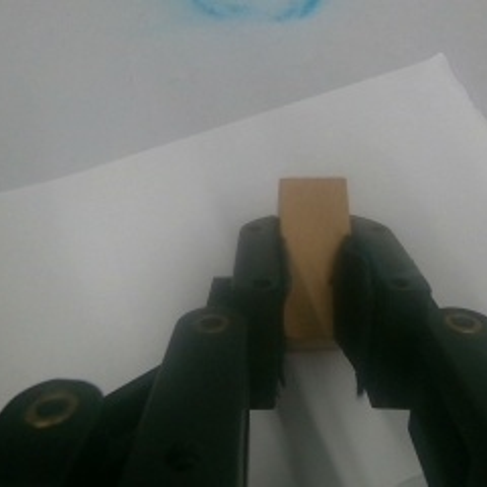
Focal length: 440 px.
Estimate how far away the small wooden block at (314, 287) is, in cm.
9.1
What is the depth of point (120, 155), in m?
0.123
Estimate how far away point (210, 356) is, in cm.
6.4
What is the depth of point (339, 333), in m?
0.087
